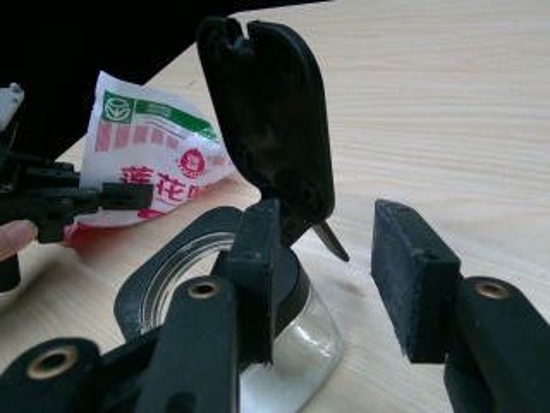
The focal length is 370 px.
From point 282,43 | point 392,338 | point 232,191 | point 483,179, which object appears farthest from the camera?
point 232,191

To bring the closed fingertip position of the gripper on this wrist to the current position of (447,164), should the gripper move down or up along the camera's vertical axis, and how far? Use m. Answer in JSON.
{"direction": "up", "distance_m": 0.037}

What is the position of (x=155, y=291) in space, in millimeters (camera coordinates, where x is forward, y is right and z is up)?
(175, -55, -39)

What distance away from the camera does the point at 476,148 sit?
0.260 m

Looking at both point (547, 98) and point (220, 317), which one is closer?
point (220, 317)

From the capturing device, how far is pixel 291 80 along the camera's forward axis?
11.6cm

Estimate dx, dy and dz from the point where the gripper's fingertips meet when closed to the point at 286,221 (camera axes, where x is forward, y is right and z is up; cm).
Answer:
(5.4, -1.0, 0.0)

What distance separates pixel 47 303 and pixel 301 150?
0.966ft

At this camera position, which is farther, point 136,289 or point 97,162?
point 97,162

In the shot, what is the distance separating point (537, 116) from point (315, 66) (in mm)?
236

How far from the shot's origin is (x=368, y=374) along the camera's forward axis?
189 millimetres

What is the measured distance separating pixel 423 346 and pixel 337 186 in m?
0.216

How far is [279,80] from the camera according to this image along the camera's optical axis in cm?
12.1

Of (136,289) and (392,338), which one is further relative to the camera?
(392,338)

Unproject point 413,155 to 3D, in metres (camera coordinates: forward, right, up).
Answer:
(0.279, 0.106, 0.039)

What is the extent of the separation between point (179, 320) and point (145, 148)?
0.844 ft

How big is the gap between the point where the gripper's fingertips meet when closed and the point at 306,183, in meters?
0.032

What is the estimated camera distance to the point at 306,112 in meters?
0.117

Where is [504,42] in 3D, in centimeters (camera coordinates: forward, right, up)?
(33.3, 21.3, 15.3)

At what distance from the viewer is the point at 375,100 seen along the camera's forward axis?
344 millimetres

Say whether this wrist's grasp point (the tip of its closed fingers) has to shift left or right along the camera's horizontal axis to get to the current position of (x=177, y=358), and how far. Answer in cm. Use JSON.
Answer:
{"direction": "left", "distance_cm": 2.9}

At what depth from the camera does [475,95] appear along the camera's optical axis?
0.298 metres

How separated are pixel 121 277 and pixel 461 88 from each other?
12.84 inches

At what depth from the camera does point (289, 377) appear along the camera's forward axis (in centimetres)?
19.8

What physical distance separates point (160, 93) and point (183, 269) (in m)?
0.150

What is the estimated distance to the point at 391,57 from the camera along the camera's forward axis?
1.263 feet

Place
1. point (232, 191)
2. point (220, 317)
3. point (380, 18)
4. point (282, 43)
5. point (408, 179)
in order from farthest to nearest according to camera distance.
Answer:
point (380, 18) → point (232, 191) → point (408, 179) → point (282, 43) → point (220, 317)
